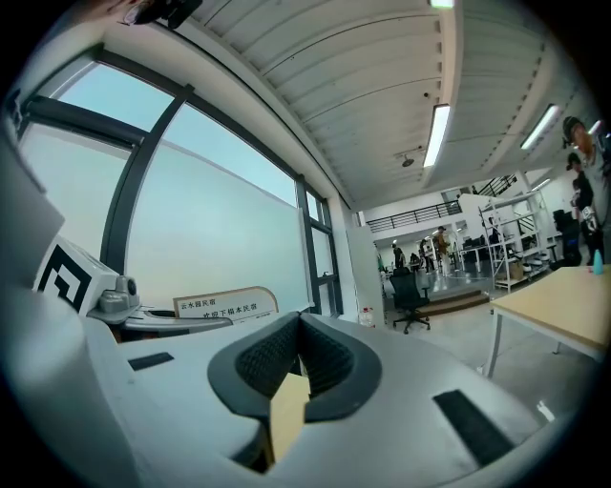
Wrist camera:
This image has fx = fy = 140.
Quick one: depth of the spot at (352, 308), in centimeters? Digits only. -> 216.3
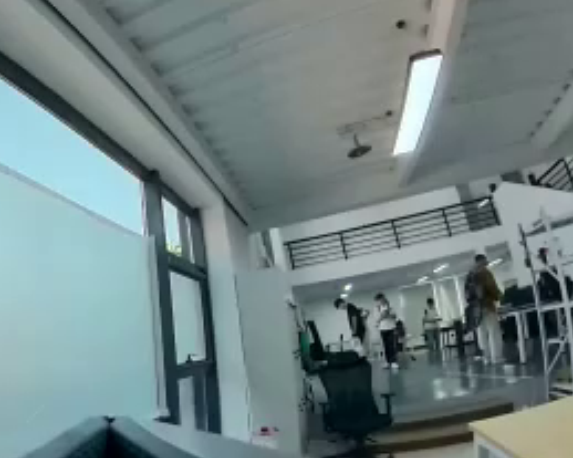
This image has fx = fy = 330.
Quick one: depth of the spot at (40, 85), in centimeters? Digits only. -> 134.4
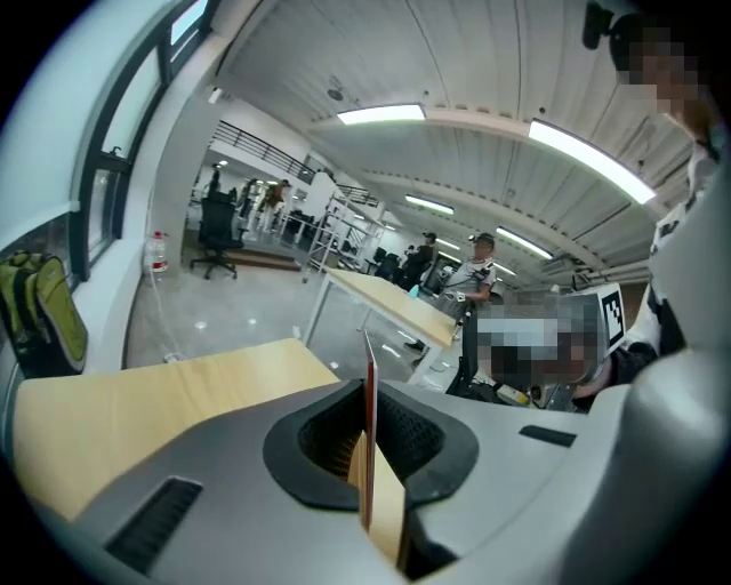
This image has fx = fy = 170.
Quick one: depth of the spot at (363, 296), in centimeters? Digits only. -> 111.6
